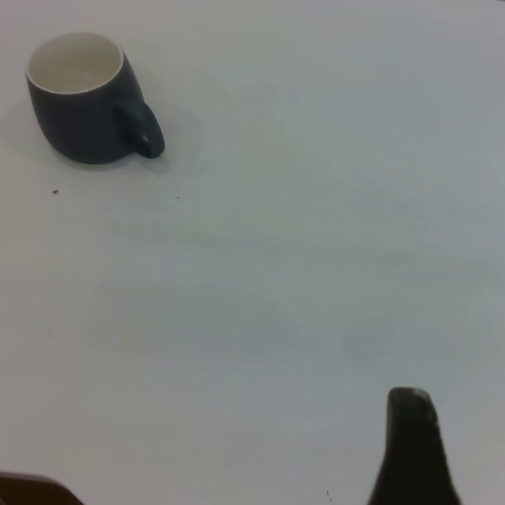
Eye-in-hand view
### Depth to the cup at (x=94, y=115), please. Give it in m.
0.540

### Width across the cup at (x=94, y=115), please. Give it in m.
0.093

